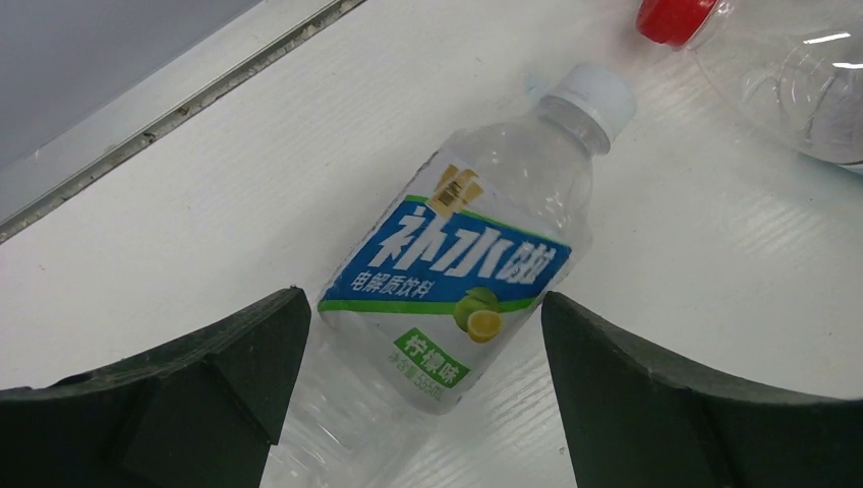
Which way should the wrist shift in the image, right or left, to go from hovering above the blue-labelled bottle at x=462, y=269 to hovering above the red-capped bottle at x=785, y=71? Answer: right
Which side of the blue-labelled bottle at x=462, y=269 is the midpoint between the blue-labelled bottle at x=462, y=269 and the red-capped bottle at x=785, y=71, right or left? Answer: right
